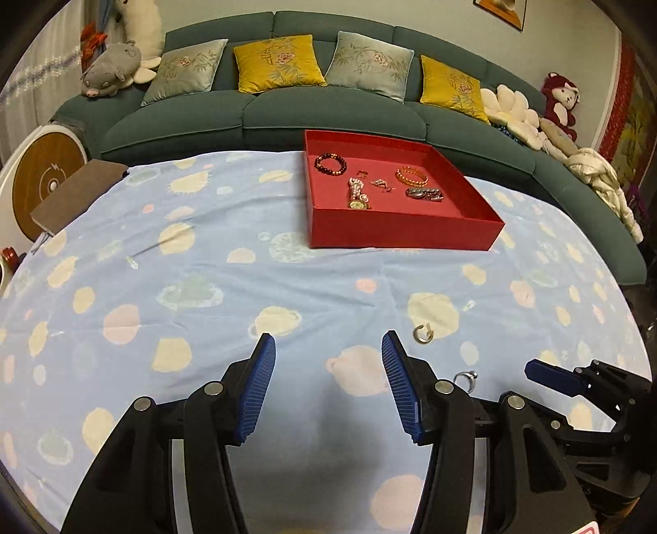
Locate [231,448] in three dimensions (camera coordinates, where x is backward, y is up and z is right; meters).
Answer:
(-0.130, -0.114, -0.065)

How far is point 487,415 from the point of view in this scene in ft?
0.200

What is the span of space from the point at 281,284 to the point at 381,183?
0.779 feet

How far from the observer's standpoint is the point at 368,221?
0.238 meters

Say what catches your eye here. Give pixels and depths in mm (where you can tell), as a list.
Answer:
- stone [466,379]: 180 mm
- small hoop earring [424,333]
- green sofa [329,107]: 782 mm
- round wooden disc [45,181]
- brown box [78,193]
- red tray [411,232]: 256 mm

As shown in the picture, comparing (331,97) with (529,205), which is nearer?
(529,205)

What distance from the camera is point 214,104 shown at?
749 millimetres

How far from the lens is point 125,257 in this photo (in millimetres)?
219

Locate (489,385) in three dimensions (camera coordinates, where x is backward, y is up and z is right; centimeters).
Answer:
(-17.6, -9.5, 13.9)

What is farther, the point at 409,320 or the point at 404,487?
the point at 409,320

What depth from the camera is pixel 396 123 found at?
0.811 meters

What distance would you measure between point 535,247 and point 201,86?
138.5cm

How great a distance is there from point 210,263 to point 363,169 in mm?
288

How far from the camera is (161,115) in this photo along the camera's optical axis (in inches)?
27.59

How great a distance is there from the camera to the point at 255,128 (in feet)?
2.535

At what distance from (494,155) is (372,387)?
116.8cm

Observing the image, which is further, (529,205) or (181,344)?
(529,205)

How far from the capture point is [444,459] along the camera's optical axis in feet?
0.153
